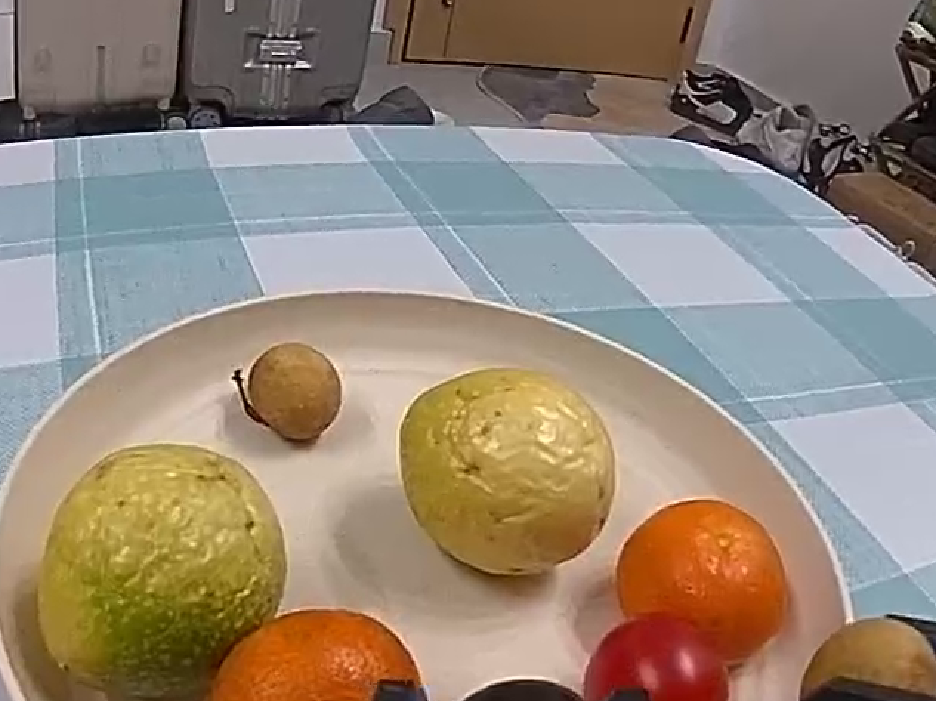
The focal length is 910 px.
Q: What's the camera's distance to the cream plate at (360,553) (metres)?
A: It's roughly 0.219 m from the lens.
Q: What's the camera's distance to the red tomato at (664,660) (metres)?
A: It's roughly 0.174 m from the lens.
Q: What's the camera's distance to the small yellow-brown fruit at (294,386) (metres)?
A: It's roughly 0.232 m from the lens.
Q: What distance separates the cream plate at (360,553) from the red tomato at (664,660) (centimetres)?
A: About 8.2 cm, straight-line.
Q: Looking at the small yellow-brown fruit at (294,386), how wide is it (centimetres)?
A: Somewhere near 2.6 cm.
